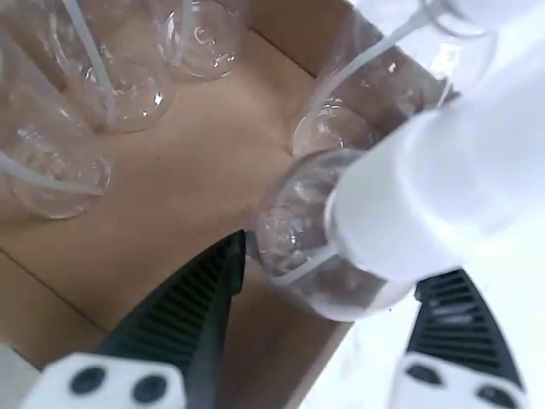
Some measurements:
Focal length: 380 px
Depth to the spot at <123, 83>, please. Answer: 173 millimetres
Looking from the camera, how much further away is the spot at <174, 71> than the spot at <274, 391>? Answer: 58 millimetres
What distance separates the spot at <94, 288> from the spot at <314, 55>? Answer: 139 millimetres
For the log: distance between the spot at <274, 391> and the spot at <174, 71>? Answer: 143 millimetres
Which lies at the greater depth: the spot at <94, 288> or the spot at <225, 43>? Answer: the spot at <225, 43>
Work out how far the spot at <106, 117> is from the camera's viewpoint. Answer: 171 millimetres
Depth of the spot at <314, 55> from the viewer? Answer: 177 millimetres
